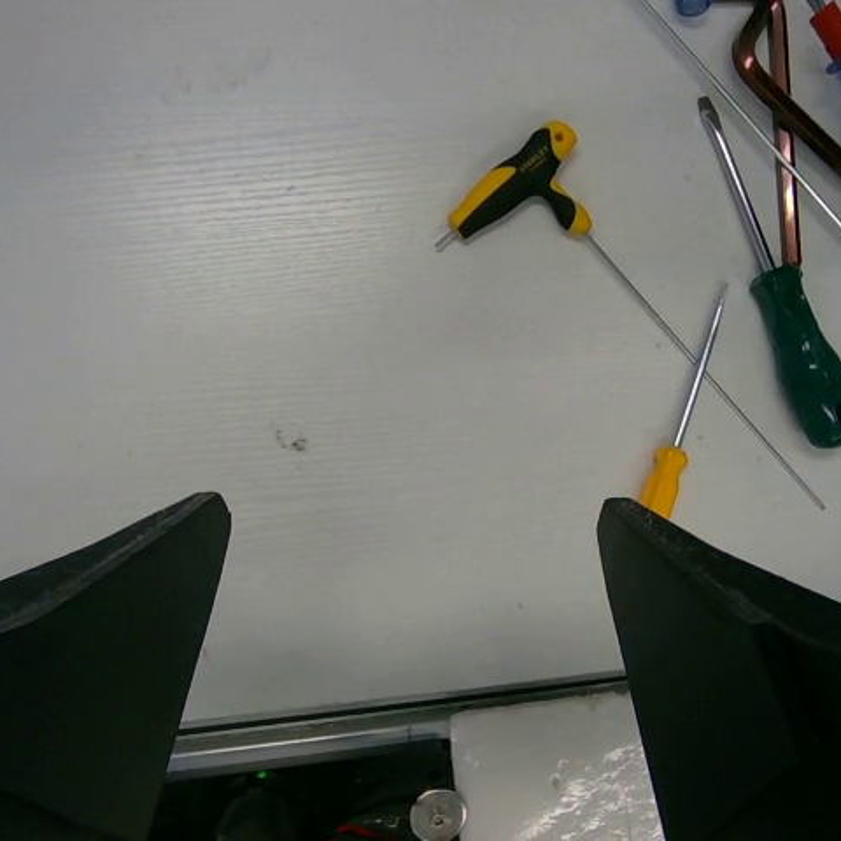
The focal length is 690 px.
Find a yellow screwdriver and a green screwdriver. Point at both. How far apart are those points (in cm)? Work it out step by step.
Yellow screwdriver: pixel (661, 489), depth ~ 35.3 cm
Green screwdriver: pixel (808, 367), depth ~ 34.5 cm
Difference in the image plane ~ 9.6 cm
Depth difference = 35.3 - 34.5 = 0.8 cm
Total distance = sqrt(difference in the image plane**2 + depth difference**2) = sqrt(9.6**2 + 0.8**2) = 9.6 cm
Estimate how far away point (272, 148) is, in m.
0.344
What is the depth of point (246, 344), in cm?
34.5
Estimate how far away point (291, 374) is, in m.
0.348
